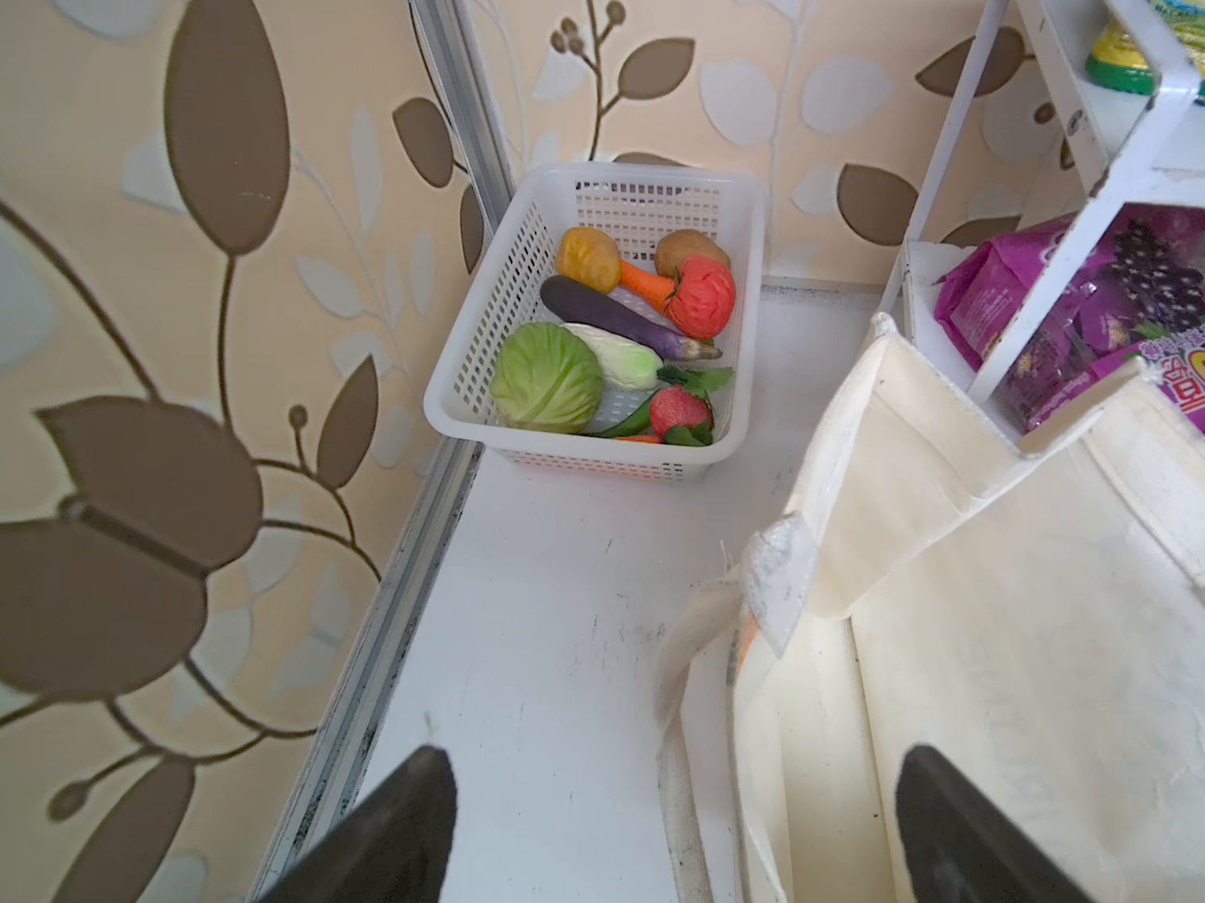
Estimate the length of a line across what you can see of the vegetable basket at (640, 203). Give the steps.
Actual size: about 26.3 cm
Opposite edges: (465, 301), (755, 332)
Apparent size = sqrt((755 - 465)^2 + (332 - 301)^2) = 292 px
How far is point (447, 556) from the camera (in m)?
0.475
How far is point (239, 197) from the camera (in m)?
0.328
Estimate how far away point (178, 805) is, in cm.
33.1
